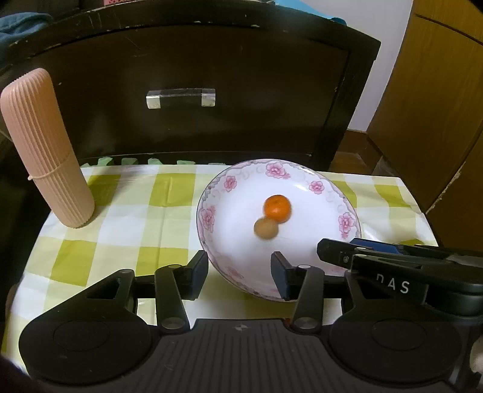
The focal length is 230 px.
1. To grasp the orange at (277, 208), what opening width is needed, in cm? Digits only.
3.3
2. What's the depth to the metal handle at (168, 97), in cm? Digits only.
25.0
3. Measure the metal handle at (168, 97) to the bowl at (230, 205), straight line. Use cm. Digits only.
15.5
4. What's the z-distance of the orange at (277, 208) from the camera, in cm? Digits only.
25.0
